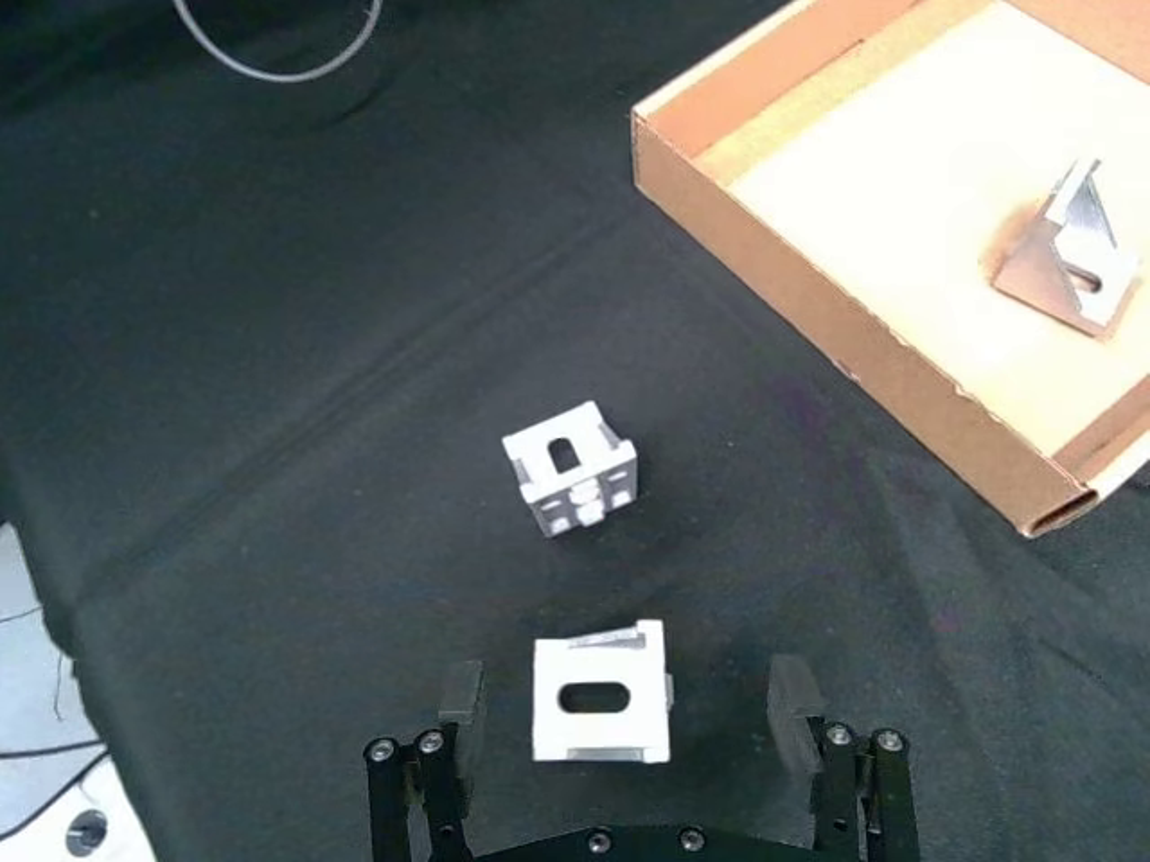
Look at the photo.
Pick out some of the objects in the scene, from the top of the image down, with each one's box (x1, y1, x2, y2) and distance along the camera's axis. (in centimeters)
brown cardboard box: [632, 0, 1150, 535]; 29.1 cm
silver metal bracket: [994, 158, 1139, 336]; 25.8 cm
silver metal bracket: [503, 402, 638, 537]; 24.8 cm
silver metal bracket: [532, 620, 674, 763]; 20.3 cm

